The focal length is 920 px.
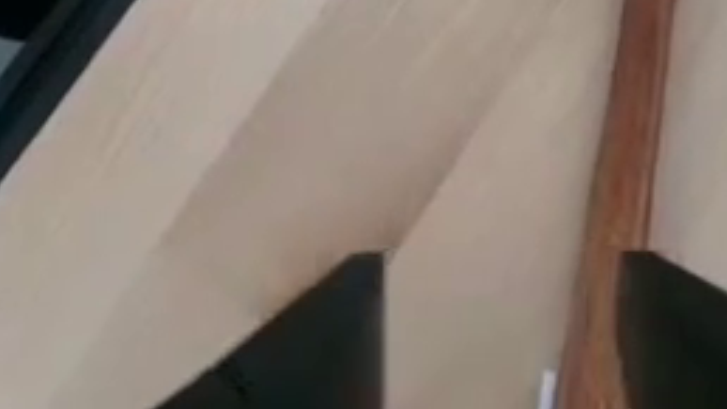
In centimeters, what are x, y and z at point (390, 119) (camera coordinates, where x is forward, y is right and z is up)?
(19.4, 0.6, 1.8)

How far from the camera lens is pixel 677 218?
171 mm

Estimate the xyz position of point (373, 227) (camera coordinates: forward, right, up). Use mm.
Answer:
(189, 2, -4)

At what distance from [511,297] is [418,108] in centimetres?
4.5

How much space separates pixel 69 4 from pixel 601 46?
130mm

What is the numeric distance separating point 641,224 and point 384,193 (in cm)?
5.2

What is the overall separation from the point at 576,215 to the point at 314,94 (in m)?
0.063

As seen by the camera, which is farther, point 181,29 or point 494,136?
point 181,29

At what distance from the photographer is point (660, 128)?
176mm

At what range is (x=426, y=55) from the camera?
7.69 inches

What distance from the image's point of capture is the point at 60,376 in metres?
0.200

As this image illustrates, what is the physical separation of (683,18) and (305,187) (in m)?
0.086

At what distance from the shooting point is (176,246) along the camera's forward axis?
0.201 metres

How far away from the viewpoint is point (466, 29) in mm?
194

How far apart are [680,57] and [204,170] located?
0.341ft

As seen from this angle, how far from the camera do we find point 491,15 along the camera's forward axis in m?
0.193

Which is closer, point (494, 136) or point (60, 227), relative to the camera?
point (494, 136)

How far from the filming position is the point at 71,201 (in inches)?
8.32

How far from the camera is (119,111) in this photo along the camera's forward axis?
0.214m

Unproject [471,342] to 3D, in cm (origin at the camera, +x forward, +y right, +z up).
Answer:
(17.7, 2.1, -2.6)
